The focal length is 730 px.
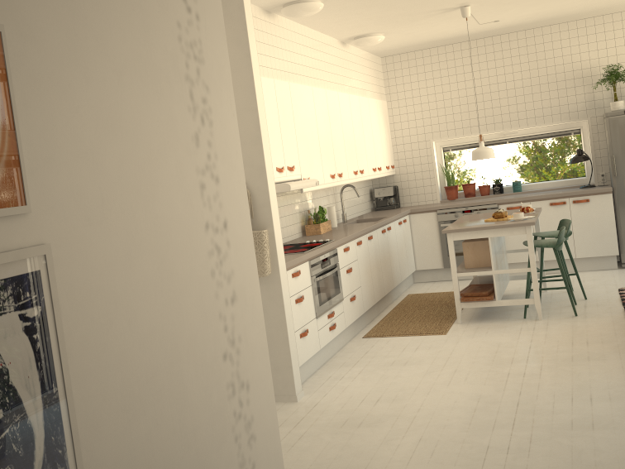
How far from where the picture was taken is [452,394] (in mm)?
4806

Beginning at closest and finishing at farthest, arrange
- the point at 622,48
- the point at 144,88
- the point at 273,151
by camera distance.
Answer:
the point at 144,88, the point at 273,151, the point at 622,48

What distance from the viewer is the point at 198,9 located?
1706mm

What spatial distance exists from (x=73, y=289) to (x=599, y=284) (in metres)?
7.34

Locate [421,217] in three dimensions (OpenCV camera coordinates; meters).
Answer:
(1.33, -0.22, 9.06)

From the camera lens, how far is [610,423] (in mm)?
4011

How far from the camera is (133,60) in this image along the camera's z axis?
1421 millimetres

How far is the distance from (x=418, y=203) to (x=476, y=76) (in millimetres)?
1753

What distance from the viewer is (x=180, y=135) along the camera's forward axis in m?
1.57

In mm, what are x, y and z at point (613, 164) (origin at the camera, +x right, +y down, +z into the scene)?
(3341, -786, 8320)

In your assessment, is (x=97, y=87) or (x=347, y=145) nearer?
(x=97, y=87)

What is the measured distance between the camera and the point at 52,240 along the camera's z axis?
3.79ft

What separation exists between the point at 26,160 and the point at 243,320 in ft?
2.59

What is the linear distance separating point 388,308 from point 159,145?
6.52 m

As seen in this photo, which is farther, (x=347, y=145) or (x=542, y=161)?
(x=542, y=161)

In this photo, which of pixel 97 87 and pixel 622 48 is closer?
pixel 97 87

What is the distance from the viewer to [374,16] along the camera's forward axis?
6.85 m

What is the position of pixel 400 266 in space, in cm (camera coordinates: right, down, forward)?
(100, 36, 843)

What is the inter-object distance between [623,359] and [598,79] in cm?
444

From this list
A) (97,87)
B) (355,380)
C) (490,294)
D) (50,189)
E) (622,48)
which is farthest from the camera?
(622,48)

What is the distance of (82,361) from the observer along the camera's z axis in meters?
1.20

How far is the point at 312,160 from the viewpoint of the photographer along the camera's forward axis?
6.63 metres

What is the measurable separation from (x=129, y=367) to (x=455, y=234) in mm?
5578
